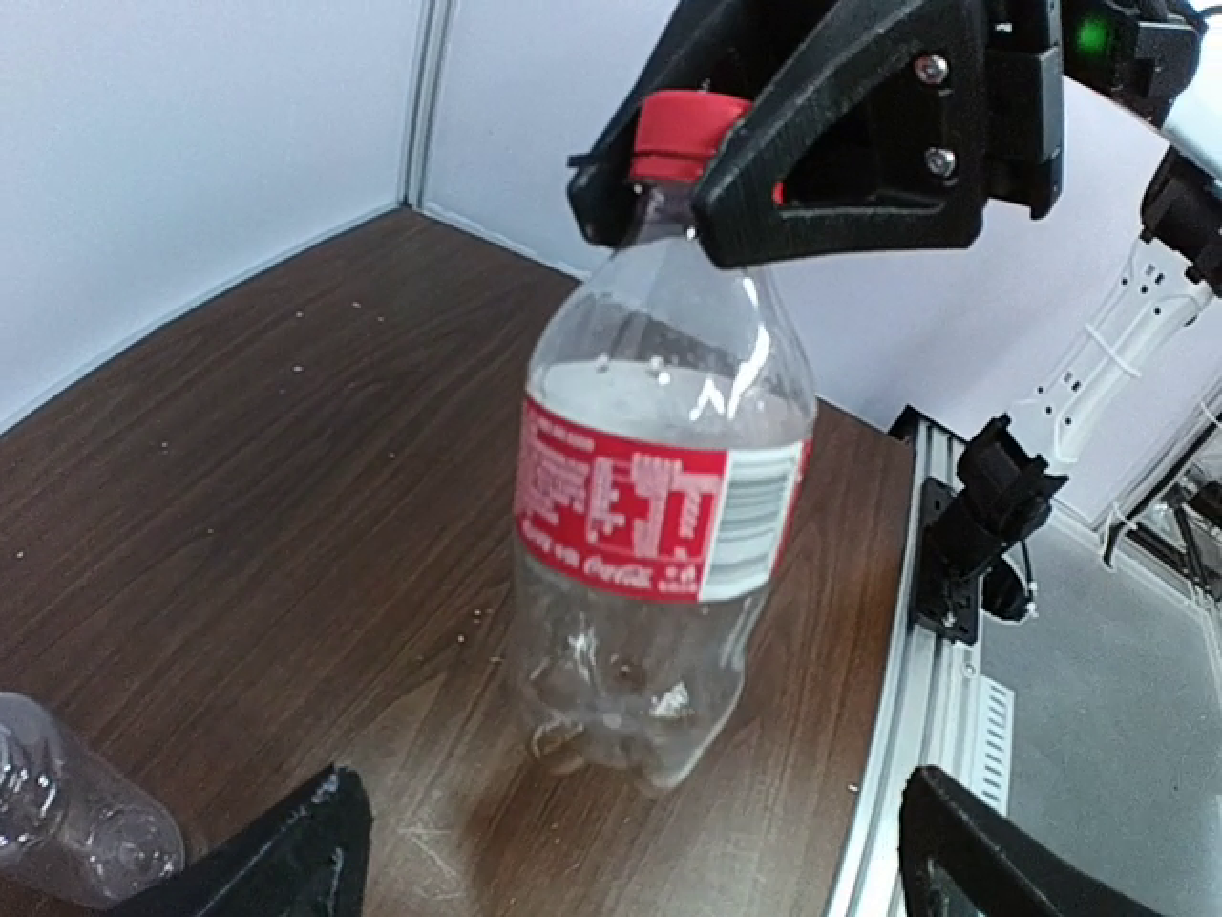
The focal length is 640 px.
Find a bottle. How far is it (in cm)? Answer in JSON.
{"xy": [669, 411], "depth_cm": 10.6}
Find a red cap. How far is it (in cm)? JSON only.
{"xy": [684, 125], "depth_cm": 10.1}
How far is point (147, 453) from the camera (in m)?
0.395
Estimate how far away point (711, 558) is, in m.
0.116
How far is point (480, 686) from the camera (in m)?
0.360
